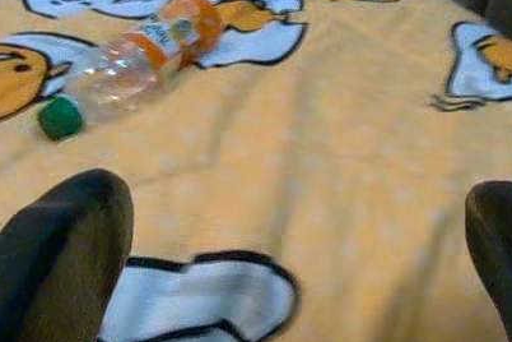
Query: Suppose you set the green cap @ x=59, y=118 and the bottle @ x=117, y=73 one over the other. Which one could fully conceal the other beneath it, the green cap @ x=59, y=118 or the bottle @ x=117, y=73?
Result: the bottle
Query: Bucketing x into two bins where bin 0 is the right half, which does the bottle @ x=117, y=73 fall in, column 0 or column 1?
Result: column 1
Query: A slot cut to match the width of the bottle @ x=117, y=73 is used for the green cap @ x=59, y=118. Is the slot too wide or too narrow for it?
Result: too wide
Query: To hold on to the green cap @ x=59, y=118 with a single half-width crop, which side should I cut away, left or right?
Result: right
